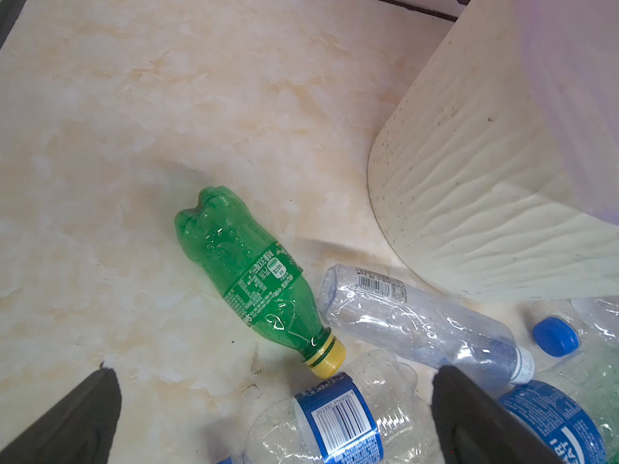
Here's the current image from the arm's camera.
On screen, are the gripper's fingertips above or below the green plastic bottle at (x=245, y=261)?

Below.

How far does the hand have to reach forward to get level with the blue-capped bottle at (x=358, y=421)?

7.6 cm.

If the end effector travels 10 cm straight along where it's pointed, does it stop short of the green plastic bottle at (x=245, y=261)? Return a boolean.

True

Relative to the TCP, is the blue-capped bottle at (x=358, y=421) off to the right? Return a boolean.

True

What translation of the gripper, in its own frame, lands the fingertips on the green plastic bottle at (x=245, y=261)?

1.7 cm left / 6.3 cm down / 14.2 cm forward.

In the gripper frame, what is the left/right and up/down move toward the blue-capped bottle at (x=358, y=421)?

5.9 cm right / 13.7 cm down.

